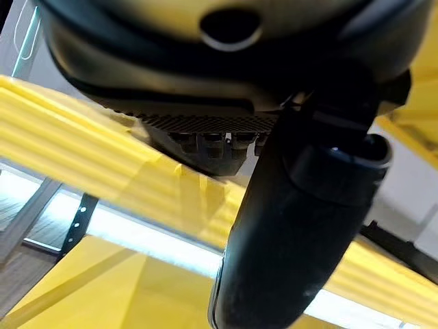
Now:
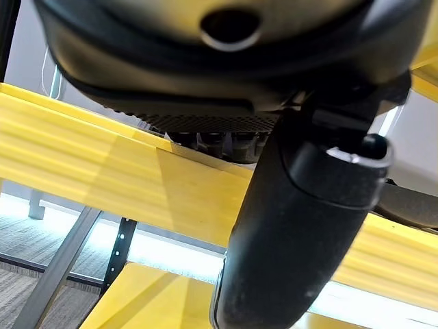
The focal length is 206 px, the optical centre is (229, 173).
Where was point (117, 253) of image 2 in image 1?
[77, 225]
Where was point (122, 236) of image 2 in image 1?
[83, 209]
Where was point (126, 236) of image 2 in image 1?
[87, 210]
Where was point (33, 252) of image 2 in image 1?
out of view
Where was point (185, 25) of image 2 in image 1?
on the gripper
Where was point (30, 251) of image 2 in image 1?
out of view
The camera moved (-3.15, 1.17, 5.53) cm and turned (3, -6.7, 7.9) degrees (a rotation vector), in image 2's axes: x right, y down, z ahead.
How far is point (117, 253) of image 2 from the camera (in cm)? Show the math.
Match in image 1: (77, 225)
Lens distortion: small
With the camera's turn undone = (77, 225) rotated by (-3, 6.7, -7.9) degrees = (118, 250)
Disparity in y = 250 - 253 = -3 px, too small to triangulate
Depth: about 69.9 cm
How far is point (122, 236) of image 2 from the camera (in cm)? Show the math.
Match in image 1: (83, 209)
Lens distortion: small
With the camera's turn undone = (83, 209) rotated by (-3, 6.7, -7.9) degrees = (121, 234)
Disparity in y = 234 - 236 = -2 px, too small to triangulate
Depth: about 68.3 cm
